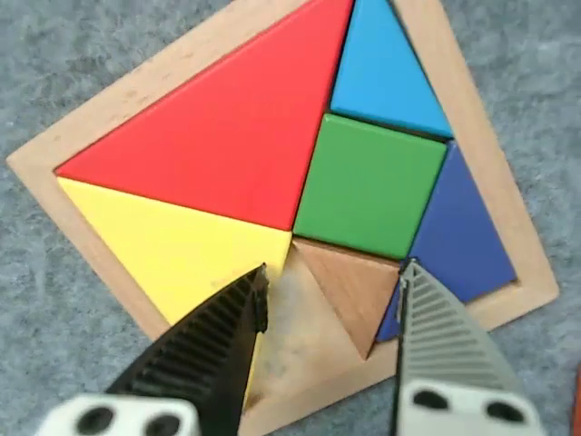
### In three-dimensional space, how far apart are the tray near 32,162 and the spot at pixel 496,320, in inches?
6

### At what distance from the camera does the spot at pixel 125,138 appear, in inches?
4

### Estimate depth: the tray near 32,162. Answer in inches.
4

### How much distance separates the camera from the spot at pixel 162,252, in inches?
5

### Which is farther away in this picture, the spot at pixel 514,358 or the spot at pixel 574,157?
spot at pixel 514,358

